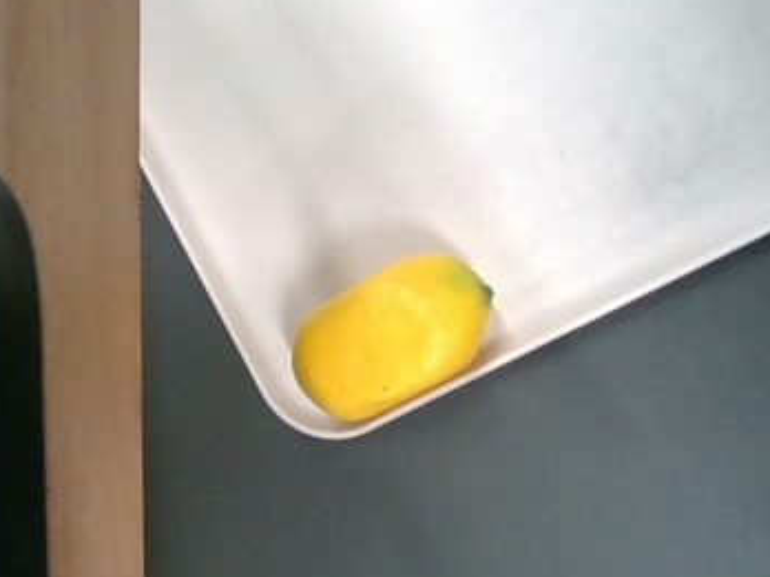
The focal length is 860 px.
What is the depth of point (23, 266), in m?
0.106
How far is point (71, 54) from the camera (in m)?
0.185
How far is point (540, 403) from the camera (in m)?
0.350
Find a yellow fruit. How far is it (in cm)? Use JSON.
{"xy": [390, 337], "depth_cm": 31.5}
